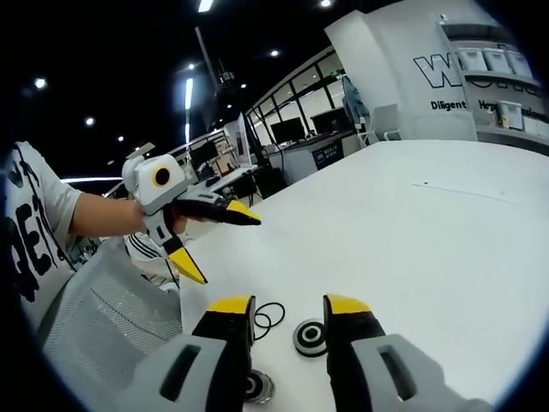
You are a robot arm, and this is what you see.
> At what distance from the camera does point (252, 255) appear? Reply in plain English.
Along the camera's viewing axis, point (252, 255) is 36.5 cm out.
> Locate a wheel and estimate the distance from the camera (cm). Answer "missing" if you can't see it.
(310, 336), 15.0 cm
